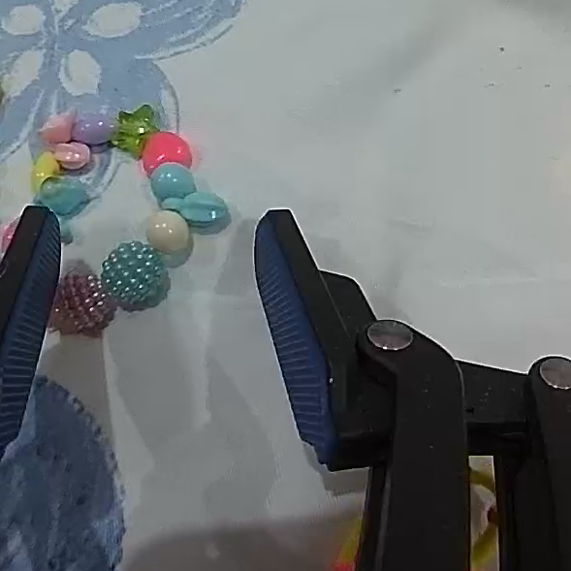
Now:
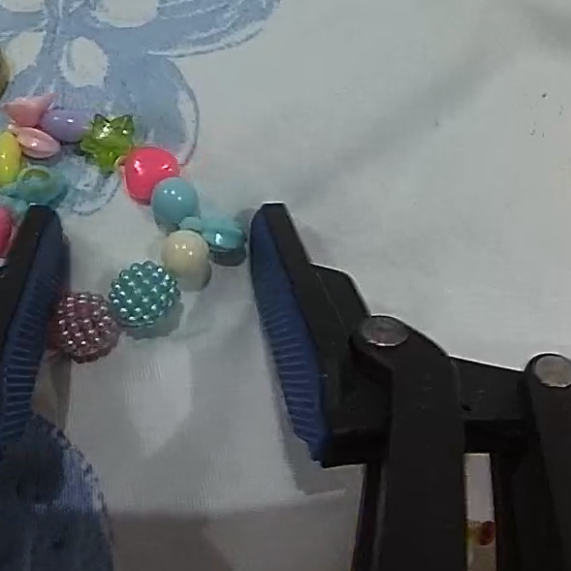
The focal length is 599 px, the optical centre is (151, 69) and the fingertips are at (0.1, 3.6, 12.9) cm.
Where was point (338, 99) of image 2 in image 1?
[305, 79]
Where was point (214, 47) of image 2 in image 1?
[191, 46]
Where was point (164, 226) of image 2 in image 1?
[152, 210]
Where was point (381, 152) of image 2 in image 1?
[349, 122]
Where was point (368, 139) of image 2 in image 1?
[335, 111]
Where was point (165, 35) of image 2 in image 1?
[148, 40]
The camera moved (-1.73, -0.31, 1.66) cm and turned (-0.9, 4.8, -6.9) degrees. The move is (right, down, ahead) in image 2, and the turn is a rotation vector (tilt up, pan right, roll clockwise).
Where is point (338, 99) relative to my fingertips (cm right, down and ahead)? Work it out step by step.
Match in image 1: (305, 79)
Lens distortion: small
With the camera's turn undone = (305, 79) rotated by (0.9, -4.8, 6.9) degrees = (251, 85)
Shift in x = 251 - 338 = -87 px
Pixels from centre = 251 - 151 = 100 px
Depth = (focal length * move right - pixels from centre * move ahead) / shift = (599 * (-1.73) - 100 * 1.66) / (-87) = (-1036.27 - 166) / (-87) = -1202.27 / (-87) = 13.8 cm
Right of the camera ~ 4.5 cm
Down from the camera ~ 0.7 cm
Offset = (right, down, depth) - fingertips = (4.5, 0.7, 13.8) - (0.1, 3.6, 12.9) = (4.4, -2.9, 0.9) cm
Is that point where the fingertips would close? no
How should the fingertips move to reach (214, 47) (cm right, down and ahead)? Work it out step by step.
Match in image 1: (191, 46)
Lens distortion: small
With the camera's turn undone = (191, 46) rotated by (0.9, -4.8, 6.9) degrees = (144, 39)
Shift in x = 144 - 214 = -70 px
Pixels from centre = 144 - 151 = -7 px
Depth = (focal length * move right - pixels from centre * move ahead) / shift = (599 * (-1.73) - (-7) * 1.66) / (-70) = (-1036.27 - (-11.62)) / (-70) = -1024.65 / (-70) = 14.6 cm
Right of the camera = (x - centre x) * depth / focal length = (214 - 151) * 14.6 / 599 = 1.5 cm
Down from the camera = (y - centre y) * depth / focal length = (47 - 69) * 14.6 / 599 = -0.5 cm
Offset = (right, down, depth) - fingertips = (1.5, -0.5, 14.6) - (0.1, 3.6, 12.9) = (1.4, -4.1, 1.7) cm
Is that point where the fingertips would close? no
